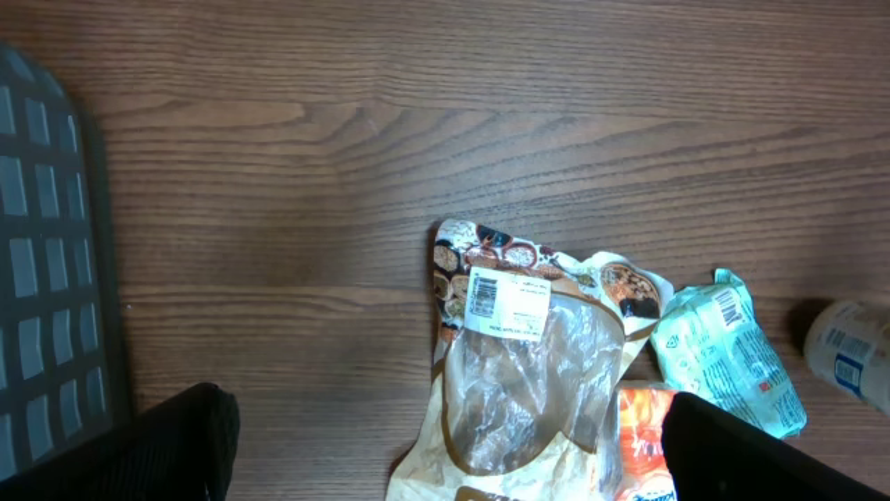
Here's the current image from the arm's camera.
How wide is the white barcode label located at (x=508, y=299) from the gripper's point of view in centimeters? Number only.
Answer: 4.8
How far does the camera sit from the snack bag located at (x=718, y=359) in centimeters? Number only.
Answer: 31.3
